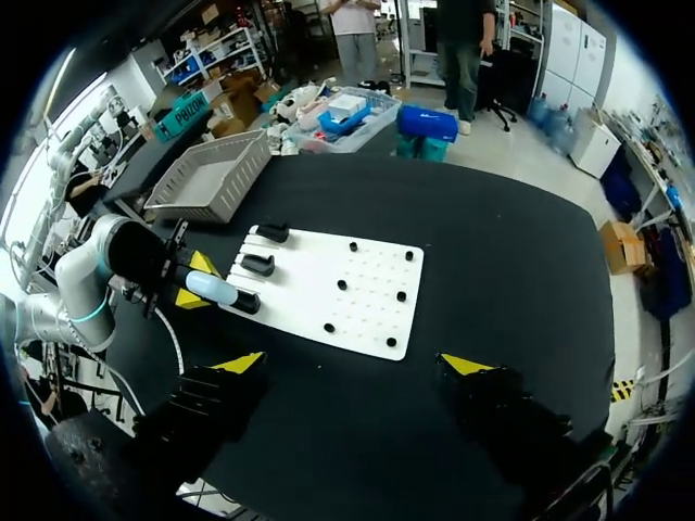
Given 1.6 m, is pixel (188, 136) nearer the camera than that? yep
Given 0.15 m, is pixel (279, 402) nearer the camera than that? nope
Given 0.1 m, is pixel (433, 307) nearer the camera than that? nope
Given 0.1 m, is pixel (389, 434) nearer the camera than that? nope
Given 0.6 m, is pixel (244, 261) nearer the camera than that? yep
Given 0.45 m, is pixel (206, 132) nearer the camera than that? nope
